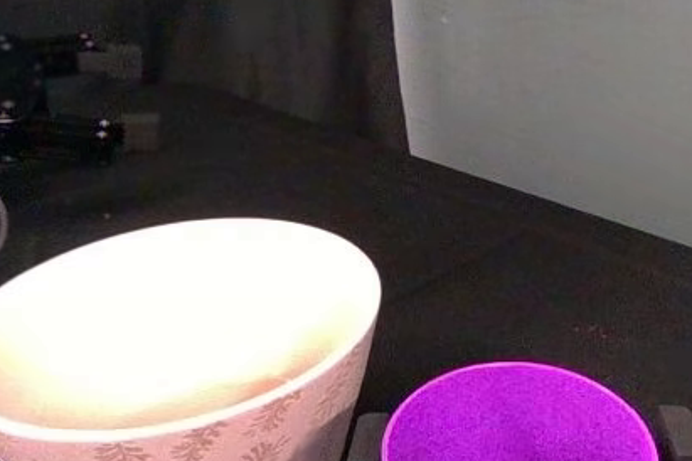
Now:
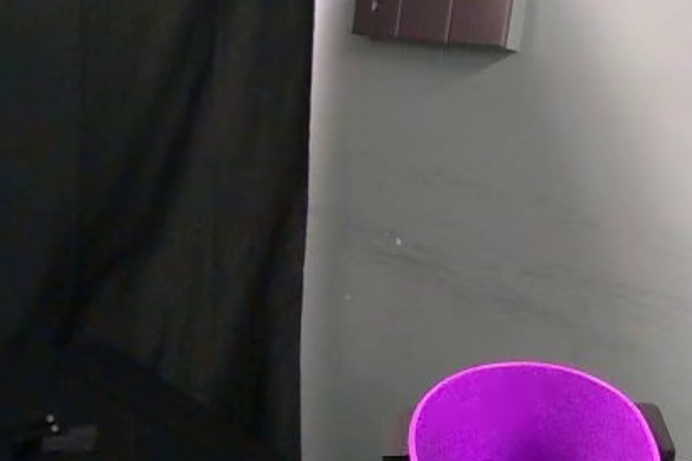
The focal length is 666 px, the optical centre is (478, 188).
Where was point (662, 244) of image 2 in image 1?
out of view
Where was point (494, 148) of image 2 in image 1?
out of view
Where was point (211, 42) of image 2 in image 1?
out of view
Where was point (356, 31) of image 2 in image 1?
out of view
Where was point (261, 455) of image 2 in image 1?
[359, 143]
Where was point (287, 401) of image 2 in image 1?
[391, 133]
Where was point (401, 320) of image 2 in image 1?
[506, 29]
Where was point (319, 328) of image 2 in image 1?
[417, 63]
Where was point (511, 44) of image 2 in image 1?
out of view
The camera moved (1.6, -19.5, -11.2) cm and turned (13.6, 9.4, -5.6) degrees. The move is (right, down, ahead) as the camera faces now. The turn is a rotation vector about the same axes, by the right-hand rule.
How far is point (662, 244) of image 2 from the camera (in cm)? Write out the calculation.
Same point in image 1: out of view, so can't triangulate
Depth by eye ≈ 76.4 cm
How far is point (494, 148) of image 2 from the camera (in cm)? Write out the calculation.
Same point in image 1: out of view, so can't triangulate
Depth by eye ≈ 88.2 cm
